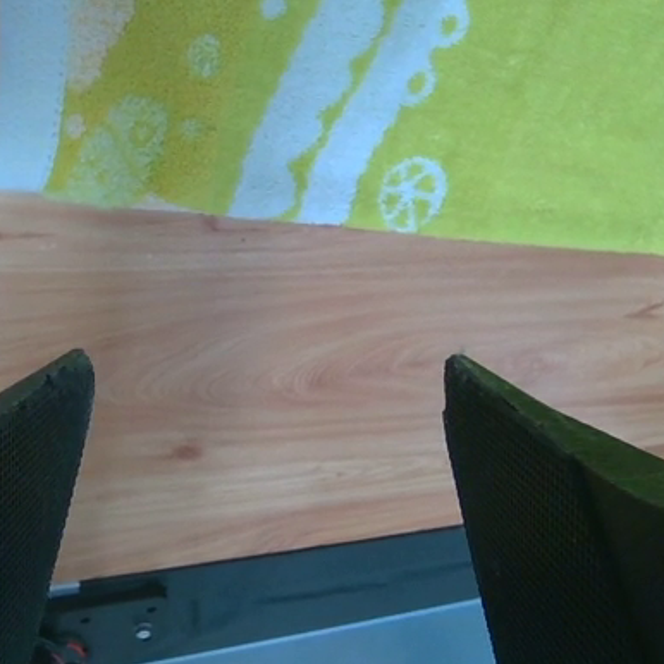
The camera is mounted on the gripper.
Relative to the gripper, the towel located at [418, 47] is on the right.
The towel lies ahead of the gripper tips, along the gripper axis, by 12.7 cm.
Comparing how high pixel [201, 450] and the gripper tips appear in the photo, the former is lower.
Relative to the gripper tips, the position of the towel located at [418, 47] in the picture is higher.
